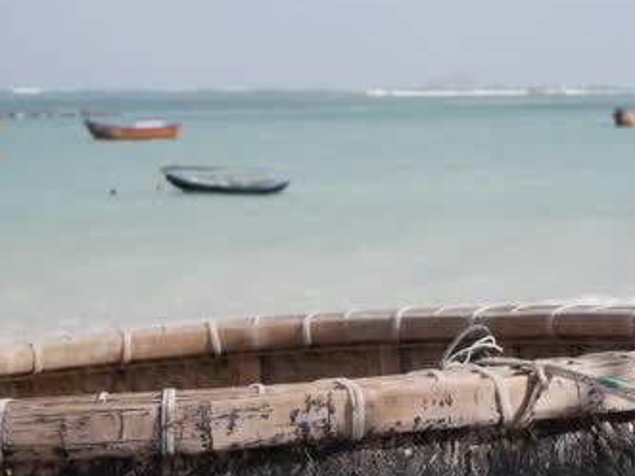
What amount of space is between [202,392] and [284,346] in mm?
1533

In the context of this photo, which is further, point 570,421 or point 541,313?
point 541,313

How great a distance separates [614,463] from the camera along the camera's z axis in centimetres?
232

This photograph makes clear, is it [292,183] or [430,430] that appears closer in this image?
[430,430]

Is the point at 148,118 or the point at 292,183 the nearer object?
the point at 292,183

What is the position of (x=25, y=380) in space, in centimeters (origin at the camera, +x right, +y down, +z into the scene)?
(-72, 36, 358)

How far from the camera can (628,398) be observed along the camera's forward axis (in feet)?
7.38

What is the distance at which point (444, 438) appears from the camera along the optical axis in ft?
7.29

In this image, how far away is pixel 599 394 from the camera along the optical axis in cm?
225

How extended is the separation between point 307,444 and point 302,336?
1.52 meters

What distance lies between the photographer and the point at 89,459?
2137mm

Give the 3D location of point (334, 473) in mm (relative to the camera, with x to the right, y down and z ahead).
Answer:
(27, 363, 2200)

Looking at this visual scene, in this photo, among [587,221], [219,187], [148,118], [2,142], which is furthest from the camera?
[148,118]

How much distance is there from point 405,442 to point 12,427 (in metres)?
0.59

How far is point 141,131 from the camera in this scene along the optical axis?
42395 mm

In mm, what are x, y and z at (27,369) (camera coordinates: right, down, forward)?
(-714, 325, 3558)

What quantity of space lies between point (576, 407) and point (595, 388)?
0.04m

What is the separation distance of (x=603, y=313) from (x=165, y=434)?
5.25 feet

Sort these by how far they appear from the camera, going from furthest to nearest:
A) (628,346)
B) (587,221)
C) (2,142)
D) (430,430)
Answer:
(2,142) → (587,221) → (628,346) → (430,430)

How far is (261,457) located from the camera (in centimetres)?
219

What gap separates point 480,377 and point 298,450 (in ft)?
1.00

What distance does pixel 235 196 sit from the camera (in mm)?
22132

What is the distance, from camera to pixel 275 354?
3731 millimetres
